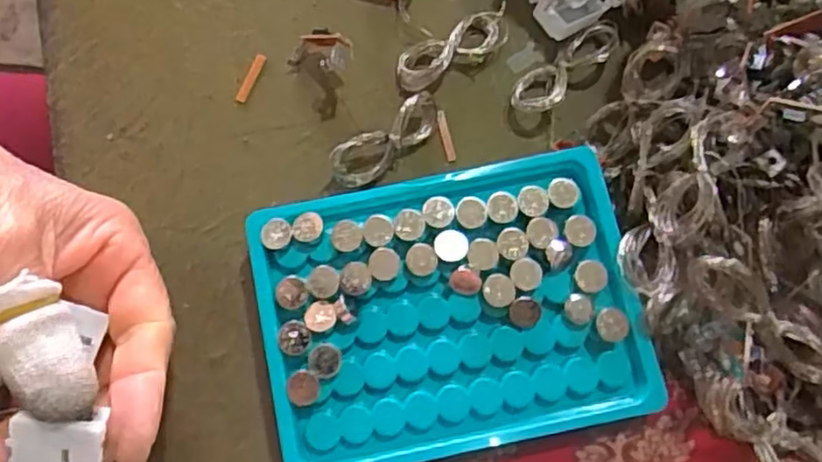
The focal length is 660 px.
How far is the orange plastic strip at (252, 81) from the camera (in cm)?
27.3
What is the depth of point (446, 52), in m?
0.27
